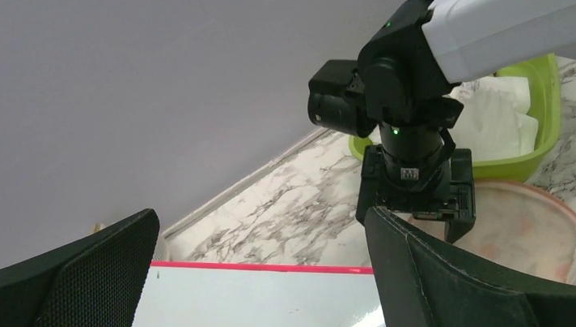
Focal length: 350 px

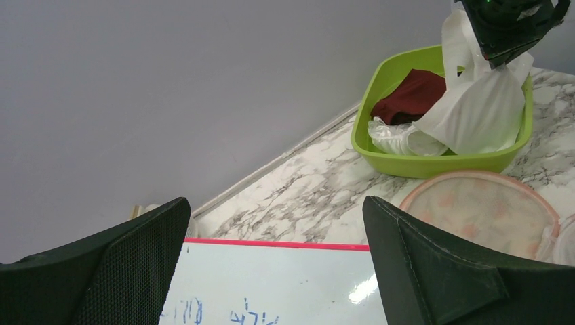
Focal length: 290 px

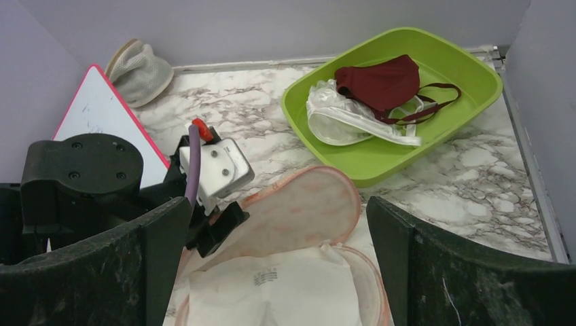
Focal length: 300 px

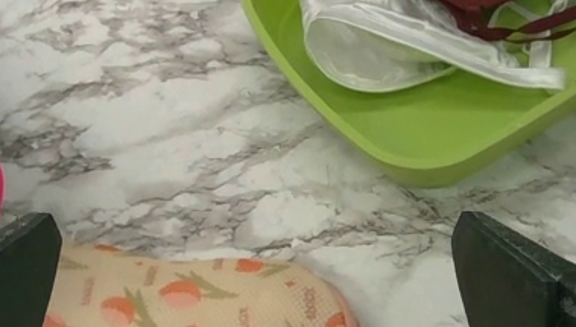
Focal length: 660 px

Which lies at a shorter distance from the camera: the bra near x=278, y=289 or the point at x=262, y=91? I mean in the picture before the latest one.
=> The bra near x=278, y=289 is nearer the lens.
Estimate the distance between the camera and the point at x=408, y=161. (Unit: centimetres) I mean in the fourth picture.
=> Its depth is about 45.2 centimeters.
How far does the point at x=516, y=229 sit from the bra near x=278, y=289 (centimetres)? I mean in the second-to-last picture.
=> They're about 37.4 centimeters apart.
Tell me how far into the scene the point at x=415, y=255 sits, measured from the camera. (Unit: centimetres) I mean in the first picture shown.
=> Somewhere near 9.9 centimeters.
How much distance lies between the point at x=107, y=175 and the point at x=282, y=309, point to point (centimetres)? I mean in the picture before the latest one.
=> About 30.7 centimeters.
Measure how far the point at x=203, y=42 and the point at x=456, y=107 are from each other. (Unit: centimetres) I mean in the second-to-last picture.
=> About 63.3 centimeters, straight-line.
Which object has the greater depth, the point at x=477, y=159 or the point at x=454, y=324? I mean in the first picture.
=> The point at x=477, y=159 is the farther one.
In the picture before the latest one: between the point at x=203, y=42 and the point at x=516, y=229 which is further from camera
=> The point at x=203, y=42.
